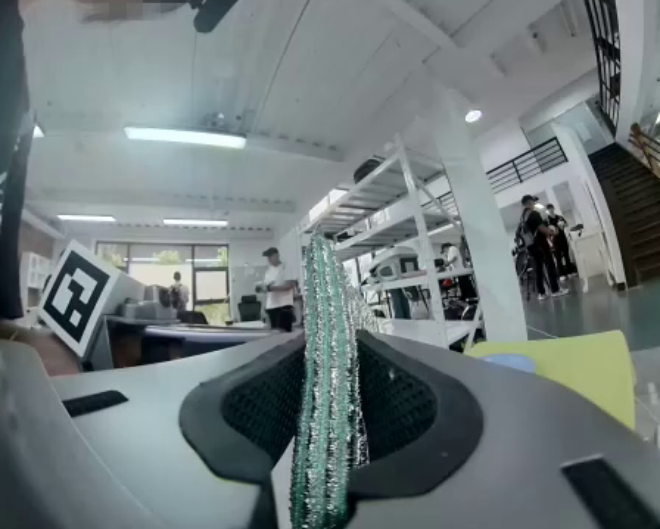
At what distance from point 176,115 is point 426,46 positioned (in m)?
2.572

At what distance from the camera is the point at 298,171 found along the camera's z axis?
328.9cm

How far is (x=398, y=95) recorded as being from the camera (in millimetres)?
1800

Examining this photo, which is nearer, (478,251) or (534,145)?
(478,251)

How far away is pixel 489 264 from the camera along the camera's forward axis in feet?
4.326

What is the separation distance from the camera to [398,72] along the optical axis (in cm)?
157.3

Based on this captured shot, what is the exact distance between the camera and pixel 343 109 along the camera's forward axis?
203.7 cm

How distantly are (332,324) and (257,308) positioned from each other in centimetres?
510.6

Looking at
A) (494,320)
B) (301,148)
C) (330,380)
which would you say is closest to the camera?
(330,380)

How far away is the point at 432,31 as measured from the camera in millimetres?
1025

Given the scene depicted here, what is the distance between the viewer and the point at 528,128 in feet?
14.322

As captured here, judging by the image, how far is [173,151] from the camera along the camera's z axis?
7.586 feet

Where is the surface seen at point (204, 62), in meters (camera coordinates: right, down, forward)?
(-1.082, -1.629, 1.245)

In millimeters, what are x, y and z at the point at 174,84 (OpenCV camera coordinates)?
(-1453, -1571, 1379)

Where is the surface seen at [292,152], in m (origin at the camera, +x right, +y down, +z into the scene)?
(-0.465, -1.347, 2.459)

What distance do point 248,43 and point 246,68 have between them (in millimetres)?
250

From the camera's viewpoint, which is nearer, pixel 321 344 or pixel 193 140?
pixel 321 344

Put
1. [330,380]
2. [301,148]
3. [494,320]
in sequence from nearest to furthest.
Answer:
[330,380] → [494,320] → [301,148]

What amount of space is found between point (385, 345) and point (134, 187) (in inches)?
178.38

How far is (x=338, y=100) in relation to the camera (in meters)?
1.908

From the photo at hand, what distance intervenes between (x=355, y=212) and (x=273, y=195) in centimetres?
221.5

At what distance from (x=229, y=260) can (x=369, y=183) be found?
465.5cm
